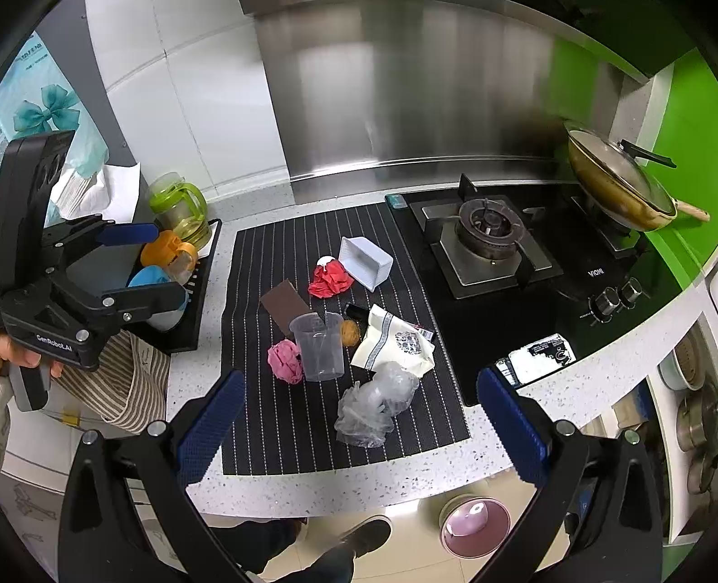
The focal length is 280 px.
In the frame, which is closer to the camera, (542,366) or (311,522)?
(542,366)

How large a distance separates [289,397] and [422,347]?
6.85 inches

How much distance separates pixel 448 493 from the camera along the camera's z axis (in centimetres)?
80.9

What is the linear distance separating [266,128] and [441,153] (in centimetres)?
35.2

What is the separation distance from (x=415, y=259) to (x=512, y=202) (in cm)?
28.9

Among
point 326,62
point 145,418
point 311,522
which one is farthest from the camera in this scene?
point 311,522

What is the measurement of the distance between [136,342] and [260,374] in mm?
195

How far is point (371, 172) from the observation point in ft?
1.722

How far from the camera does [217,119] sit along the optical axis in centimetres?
37.7

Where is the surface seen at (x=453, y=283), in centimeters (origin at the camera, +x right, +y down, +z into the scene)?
(14.0, -1.2, 39.4)

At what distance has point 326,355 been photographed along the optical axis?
304 mm

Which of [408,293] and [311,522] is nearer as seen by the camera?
[408,293]

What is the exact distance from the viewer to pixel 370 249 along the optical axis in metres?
0.397

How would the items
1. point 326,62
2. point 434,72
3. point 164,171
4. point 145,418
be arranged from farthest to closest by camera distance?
point 164,171, point 434,72, point 326,62, point 145,418

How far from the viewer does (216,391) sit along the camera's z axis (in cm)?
8.8

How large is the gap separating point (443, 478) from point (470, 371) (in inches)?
5.44

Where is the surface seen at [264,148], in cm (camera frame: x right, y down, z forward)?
(-17.6, -26.7, 44.8)

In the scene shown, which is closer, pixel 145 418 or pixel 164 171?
pixel 145 418

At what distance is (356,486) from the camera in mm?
256

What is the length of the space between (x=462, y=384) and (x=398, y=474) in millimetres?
134

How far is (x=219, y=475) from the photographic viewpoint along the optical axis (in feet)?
0.853

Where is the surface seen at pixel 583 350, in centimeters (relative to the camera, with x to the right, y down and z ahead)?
(33.6, 8.8, 31.1)

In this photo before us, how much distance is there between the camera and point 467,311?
37.0 centimetres
